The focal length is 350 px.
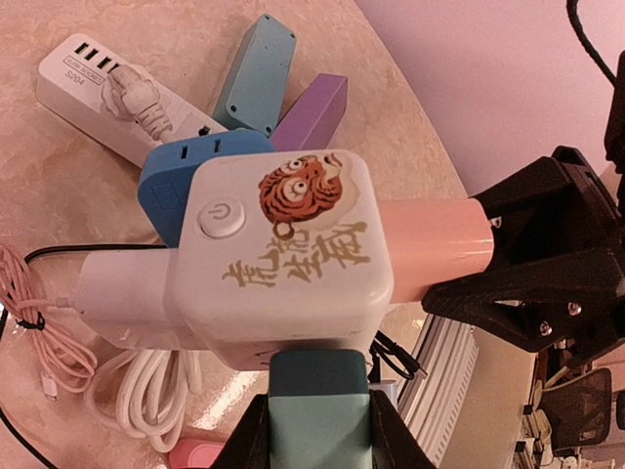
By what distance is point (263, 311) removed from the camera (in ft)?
0.254

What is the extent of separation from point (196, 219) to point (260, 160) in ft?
0.087

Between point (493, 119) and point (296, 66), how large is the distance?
45.5 cm

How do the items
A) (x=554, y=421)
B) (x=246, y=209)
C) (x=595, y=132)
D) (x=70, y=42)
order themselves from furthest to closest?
(x=554, y=421)
(x=595, y=132)
(x=70, y=42)
(x=246, y=209)

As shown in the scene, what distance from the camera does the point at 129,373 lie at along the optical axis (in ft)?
0.526

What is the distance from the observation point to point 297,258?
84 mm

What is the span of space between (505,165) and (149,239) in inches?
27.34

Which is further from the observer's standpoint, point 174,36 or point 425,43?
point 425,43

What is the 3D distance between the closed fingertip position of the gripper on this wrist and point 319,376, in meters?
0.019

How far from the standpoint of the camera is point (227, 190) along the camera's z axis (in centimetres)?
9.6

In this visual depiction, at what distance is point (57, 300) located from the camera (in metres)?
0.161

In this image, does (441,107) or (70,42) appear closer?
(70,42)

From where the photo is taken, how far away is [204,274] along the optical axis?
0.082 meters

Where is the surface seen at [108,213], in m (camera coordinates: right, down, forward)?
(-0.136, -0.014, 0.202)

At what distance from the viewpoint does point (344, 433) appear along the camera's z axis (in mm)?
75

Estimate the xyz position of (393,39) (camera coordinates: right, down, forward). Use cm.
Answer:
(16.5, -40.5, 62.4)

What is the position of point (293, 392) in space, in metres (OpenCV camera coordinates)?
(-0.005, 0.039, 0.080)

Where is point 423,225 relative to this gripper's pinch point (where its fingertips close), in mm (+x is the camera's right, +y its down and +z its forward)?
(35, -54, 17)

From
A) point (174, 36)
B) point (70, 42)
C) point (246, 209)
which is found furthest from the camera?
point (174, 36)

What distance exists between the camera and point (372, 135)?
45.7 cm

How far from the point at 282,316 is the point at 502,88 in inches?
27.31

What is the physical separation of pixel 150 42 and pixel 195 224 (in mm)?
255

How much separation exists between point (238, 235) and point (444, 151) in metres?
0.649

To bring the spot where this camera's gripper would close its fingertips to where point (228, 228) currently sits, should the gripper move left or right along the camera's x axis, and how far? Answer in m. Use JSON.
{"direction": "left", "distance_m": 0.023}

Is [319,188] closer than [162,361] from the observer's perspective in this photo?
Yes

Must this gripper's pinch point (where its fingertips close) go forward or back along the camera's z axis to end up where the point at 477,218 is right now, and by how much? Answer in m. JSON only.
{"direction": "forward", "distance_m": 0.019}

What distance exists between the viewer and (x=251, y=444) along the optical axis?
0.218 ft
